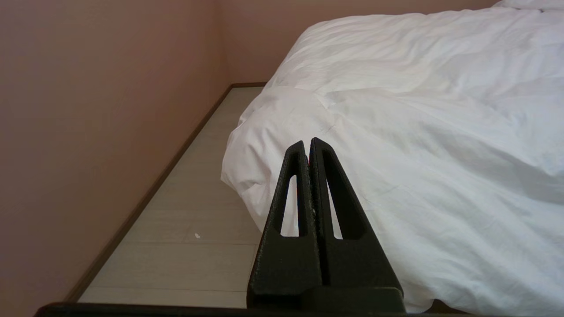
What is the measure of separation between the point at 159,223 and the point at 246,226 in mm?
379

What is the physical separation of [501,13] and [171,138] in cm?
158.9

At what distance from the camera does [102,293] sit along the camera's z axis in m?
1.003

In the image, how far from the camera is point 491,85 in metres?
0.588

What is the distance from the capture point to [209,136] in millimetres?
1646

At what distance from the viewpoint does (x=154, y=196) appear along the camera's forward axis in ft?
4.344

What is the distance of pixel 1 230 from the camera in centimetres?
77.5

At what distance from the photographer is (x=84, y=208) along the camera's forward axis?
1.040 m

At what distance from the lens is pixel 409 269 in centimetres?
38.1

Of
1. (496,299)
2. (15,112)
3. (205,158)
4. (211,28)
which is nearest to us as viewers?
(496,299)

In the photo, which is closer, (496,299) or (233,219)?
(496,299)

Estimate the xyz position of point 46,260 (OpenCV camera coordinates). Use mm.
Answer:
(-747, 311, 896)

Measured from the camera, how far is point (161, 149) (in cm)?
149.7

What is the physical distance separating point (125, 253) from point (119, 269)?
6.5 cm

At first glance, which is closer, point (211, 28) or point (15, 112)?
point (15, 112)

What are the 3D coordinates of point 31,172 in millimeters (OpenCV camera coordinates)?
(-760, 31, 857)

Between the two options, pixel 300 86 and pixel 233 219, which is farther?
pixel 233 219

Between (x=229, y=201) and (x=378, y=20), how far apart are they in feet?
3.118

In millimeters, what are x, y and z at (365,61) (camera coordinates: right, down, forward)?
(224, -273, 774)

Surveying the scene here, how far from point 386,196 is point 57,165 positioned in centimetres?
104.0

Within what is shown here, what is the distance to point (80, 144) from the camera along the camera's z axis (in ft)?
3.385

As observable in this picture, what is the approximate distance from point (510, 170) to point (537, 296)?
0.182 metres

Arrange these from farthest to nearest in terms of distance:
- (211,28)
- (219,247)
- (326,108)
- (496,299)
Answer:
(211,28) > (219,247) > (326,108) > (496,299)
